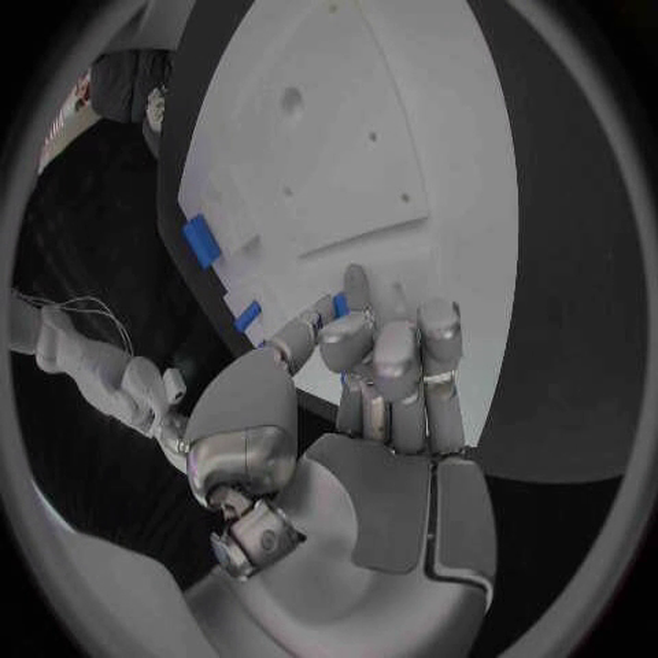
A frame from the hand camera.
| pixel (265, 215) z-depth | 0.158m |
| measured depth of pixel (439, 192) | 0.081m |
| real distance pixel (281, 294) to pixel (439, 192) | 0.181m |
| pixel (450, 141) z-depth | 0.064m |
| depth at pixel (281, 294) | 0.216m |
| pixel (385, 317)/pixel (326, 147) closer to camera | pixel (326, 147) |
